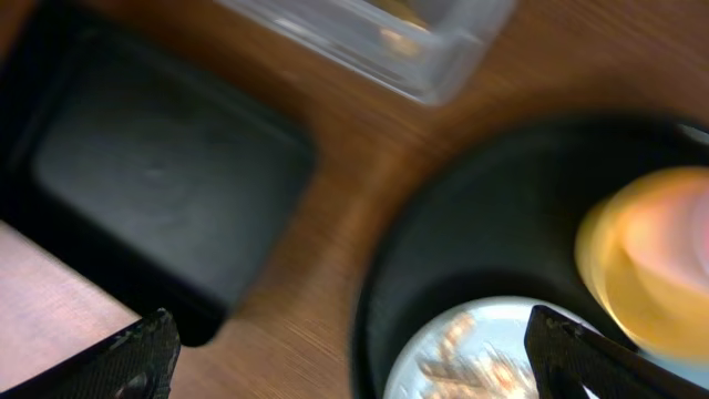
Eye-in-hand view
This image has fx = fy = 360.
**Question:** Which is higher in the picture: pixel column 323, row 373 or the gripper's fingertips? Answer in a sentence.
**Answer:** The gripper's fingertips are higher in the picture.

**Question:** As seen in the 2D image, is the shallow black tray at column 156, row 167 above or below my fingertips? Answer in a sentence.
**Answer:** In the 2D image, the shallow black tray at column 156, row 167 is above the fingertips.

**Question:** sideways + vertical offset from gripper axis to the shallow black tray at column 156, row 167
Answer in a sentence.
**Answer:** The alignment correction needed for the shallow black tray at column 156, row 167 in gripper coordinates is 0.175 m to the left and 0.041 m down.

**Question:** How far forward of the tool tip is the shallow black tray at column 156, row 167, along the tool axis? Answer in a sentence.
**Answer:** The fingertips would come level with the shallow black tray at column 156, row 167 after a forward move of 0.224 m.

